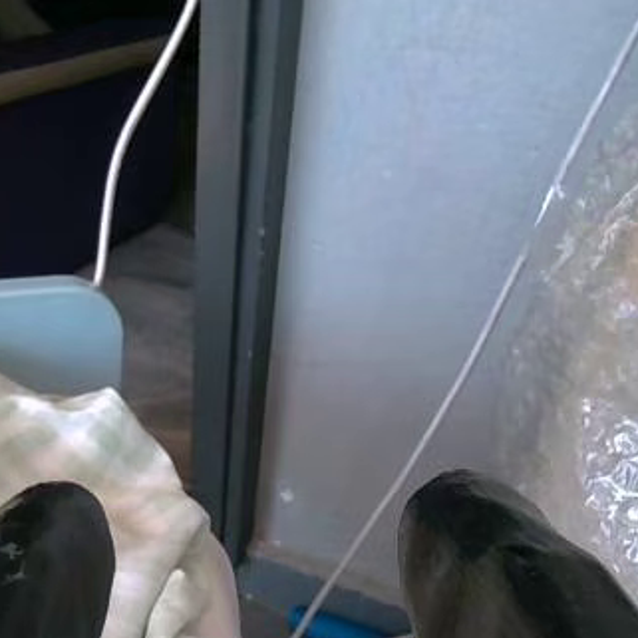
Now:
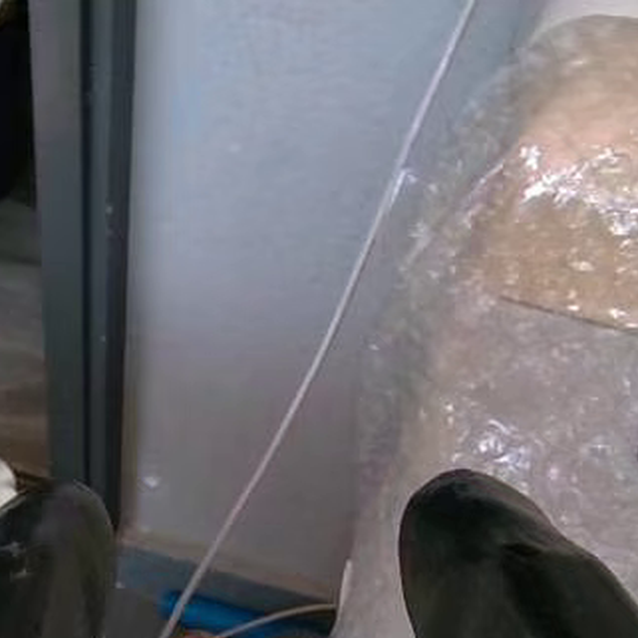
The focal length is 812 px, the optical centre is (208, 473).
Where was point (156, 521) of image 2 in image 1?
[288, 535]
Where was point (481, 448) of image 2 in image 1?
[616, 448]
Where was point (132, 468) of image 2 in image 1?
[268, 482]
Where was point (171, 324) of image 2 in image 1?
[315, 344]
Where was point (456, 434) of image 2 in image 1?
[591, 434]
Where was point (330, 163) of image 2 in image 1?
[483, 189]
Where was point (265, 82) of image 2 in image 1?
[420, 110]
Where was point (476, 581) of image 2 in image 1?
on the gripper
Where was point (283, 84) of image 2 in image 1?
[438, 112]
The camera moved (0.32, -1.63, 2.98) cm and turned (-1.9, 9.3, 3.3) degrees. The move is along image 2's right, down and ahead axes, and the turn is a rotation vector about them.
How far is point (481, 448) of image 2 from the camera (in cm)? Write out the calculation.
Same point in image 1: (616, 448)
Lens distortion: small
With the camera's turn undone = (616, 448) rotated by (1.9, -9.3, -3.3) degrees = (460, 405)
Disparity in y = 405 - 448 = -43 px
Pixels from centre = 405 - 473 = -68 px
Depth = (focal length * move down - pixels from centre * move ahead) / disparity = (812 * (-1.63) - (-68) * 2.98) / (-43) = (-1323.56 - (-202.64)) / (-43) = -1120.92 / (-43) = 26.1 cm
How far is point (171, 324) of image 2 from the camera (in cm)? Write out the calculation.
Same point in image 1: (315, 344)
Lens distortion: small
With the camera's turn undone = (315, 344) rotated by (1.9, -9.3, -3.3) degrees = (175, 315)
Disparity in y = 315 - 324 = -9 px, too small to triangulate
Depth ~ 89.9 cm
